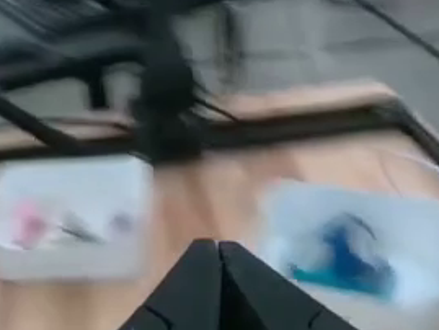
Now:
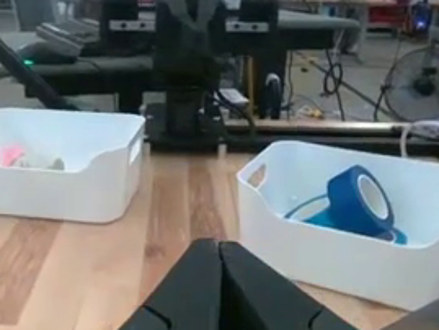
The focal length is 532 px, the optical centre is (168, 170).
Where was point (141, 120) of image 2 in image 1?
[143, 166]
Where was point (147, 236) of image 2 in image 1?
hidden
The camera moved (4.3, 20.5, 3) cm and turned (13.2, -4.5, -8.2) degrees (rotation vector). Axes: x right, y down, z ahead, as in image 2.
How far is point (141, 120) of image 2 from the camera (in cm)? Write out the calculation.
Match in image 1: (143, 166)
Lens distortion: small
Without the rotation = (143, 166) rotated by (-13.2, 4.5, 8.2) degrees = (177, 290)
Parallax in y = 290 − 120 = 170 px
Pixels from centre = 290 − 170 = 120 px
Depth = (focal length × move down − pixels from centre × move ahead) ÷ parallax = (532 × 20.5 − 120 × 3) ÷ 170 = (10906 − 360) ÷ 170 = 10546 ÷ 170 = 62.0 cm
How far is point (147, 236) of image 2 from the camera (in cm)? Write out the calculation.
Match in image 1: hidden, so can't triangulate
Estimated depth ≈ 51.8 cm
